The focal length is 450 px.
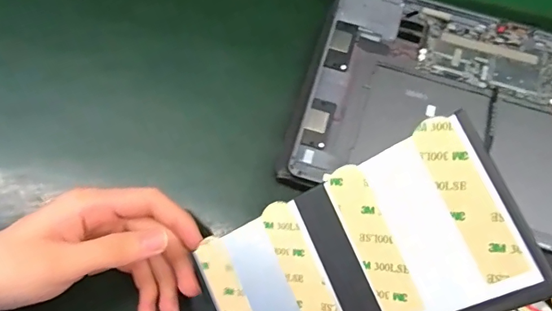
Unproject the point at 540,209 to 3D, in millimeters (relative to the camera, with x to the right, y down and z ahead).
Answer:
(190, 39, 313)

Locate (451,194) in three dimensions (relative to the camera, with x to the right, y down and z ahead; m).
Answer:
(0.082, 0.018, 0.206)

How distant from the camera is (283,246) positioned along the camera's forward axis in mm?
243

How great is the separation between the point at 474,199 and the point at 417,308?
5.9cm

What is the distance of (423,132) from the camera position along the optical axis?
21.1 centimetres

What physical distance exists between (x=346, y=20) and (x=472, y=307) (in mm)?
232

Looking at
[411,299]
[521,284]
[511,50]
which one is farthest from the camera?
[511,50]

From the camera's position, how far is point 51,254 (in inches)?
9.88

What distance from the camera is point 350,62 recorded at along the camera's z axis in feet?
1.123

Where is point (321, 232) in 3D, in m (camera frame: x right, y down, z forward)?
(0.024, 0.041, 0.235)

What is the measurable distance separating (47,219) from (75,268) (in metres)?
0.034

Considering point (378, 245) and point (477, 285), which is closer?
point (477, 285)

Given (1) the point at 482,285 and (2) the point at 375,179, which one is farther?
(2) the point at 375,179

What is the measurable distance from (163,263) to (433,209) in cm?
18.3

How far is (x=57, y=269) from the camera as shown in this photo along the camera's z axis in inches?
9.83

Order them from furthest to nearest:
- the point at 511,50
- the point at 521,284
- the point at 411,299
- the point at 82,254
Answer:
the point at 511,50 → the point at 82,254 → the point at 411,299 → the point at 521,284

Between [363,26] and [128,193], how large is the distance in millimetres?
213

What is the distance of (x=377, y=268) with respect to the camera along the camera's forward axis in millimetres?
220

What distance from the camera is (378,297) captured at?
8.66 inches

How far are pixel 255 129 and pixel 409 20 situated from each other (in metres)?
0.147

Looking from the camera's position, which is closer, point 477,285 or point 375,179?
point 477,285

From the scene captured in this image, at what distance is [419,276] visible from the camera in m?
0.211

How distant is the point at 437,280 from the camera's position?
20.8 cm
